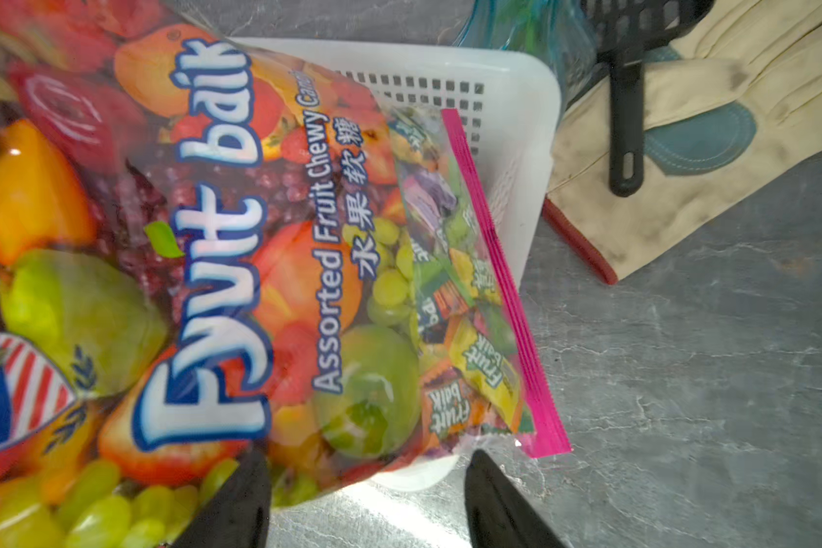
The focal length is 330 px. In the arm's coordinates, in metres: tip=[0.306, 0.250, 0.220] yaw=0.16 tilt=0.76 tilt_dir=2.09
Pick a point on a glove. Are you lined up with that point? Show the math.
Glove: at (737, 90)
Going straight down, the gripper lands at: (368, 470)
Error right in the picture ≈ 0.232 m
Error up in the picture ≈ 0.222 m
Picture right, in the arm's axes = (cos(yaw), sin(yaw)) = (cos(0.16), sin(0.16)) = (0.987, 0.159)
Picture up, in the arm's axes = (-sin(yaw), cos(yaw)) = (-0.159, 0.987)
Move = error right × picture right + error up × picture up = 0.232 × (0.987, 0.159) + 0.222 × (-0.159, 0.987) = (0.194, 0.256) m
New position = tip + move = (0.306, 0.250) + (0.194, 0.256) = (0.500, 0.506) m
Distance to move = √(0.194² + 0.256²) = 0.321 m
Lined up (within 0.02 m)? 0.321 ≥ 0.02, so no
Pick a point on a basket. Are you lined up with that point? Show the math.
Basket: at (499, 86)
Going straight down, the gripper lands at: (368, 470)
Error right in the picture ≈ 0.058 m
Error up in the picture ≈ 0.192 m
Picture right, in the arm's axes = (cos(yaw), sin(yaw)) = (cos(0.16), sin(0.16)) = (0.987, 0.159)
Picture up, in the arm's axes = (-sin(yaw), cos(yaw)) = (-0.159, 0.987)
Move = error right × picture right + error up × picture up = 0.058 × (0.987, 0.159) + 0.192 × (-0.159, 0.987) = (0.027, 0.199) m
New position = tip + move = (0.306, 0.250) + (0.027, 0.199) = (0.333, 0.449) m
Distance to move = √(0.027² + 0.199²) = 0.201 m
Lined up (within 0.02 m)? 0.201 ≥ 0.02, so no
